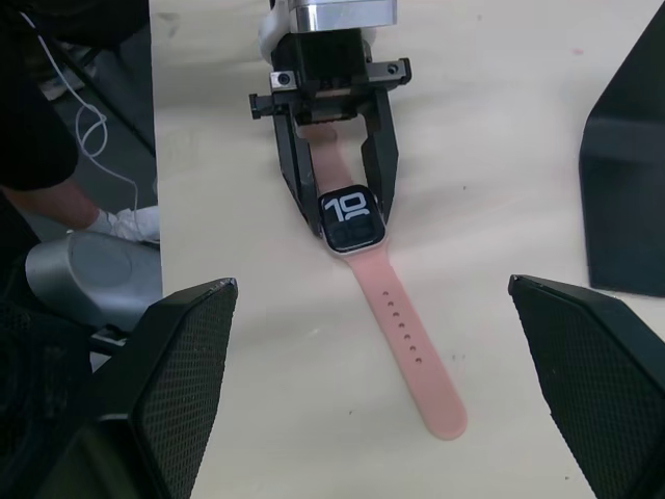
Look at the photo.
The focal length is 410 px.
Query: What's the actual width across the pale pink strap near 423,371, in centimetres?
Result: about 2.0 centimetres
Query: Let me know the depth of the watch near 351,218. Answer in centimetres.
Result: about 23.0 centimetres
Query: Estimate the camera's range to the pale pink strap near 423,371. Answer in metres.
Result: about 0.204 metres
